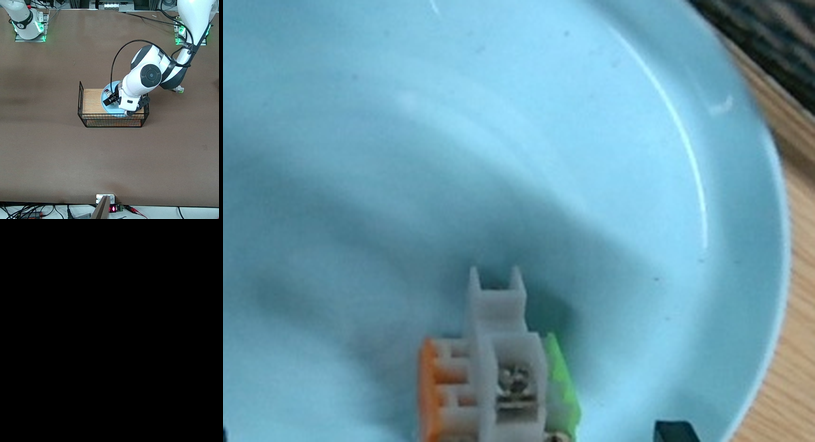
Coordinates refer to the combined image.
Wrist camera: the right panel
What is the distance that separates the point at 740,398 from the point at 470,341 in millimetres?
63

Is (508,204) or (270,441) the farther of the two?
(270,441)

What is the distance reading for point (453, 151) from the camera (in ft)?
0.466

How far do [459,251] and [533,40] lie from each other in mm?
48

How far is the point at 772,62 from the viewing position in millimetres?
143

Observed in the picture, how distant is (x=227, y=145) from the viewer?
13.3 cm

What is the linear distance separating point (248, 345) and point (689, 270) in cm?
9.7

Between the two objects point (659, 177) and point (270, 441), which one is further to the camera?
point (270, 441)

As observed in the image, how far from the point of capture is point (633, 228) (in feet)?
0.514

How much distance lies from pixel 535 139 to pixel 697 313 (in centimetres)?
5.7

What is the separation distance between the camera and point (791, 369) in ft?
0.651

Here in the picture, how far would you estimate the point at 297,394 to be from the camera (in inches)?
6.53

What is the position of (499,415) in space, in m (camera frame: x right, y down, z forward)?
(-0.004, 0.037, 0.141)

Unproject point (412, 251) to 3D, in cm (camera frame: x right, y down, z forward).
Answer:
(-2.2, 0.6, 15.2)

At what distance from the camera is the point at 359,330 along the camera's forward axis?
0.524ft

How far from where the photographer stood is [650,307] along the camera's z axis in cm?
16.8

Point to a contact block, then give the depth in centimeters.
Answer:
(489, 432), 13.9 centimeters
